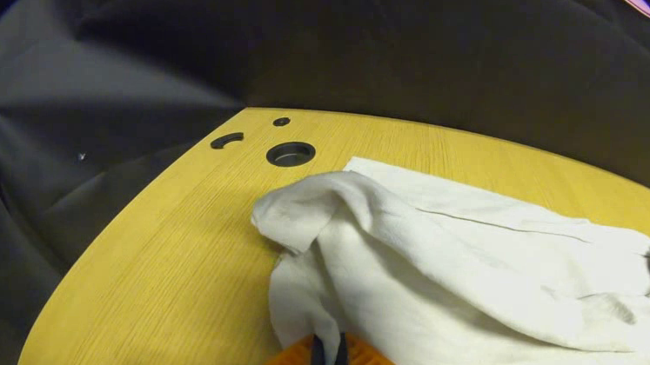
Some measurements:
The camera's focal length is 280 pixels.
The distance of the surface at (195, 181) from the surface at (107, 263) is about 5.4 inches.
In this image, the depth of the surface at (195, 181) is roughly 11.0 inches.
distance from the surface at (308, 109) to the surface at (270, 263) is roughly 11.6 inches
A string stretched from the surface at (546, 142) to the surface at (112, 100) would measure 26.7 inches.
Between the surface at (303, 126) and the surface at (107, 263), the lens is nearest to the surface at (107, 263).
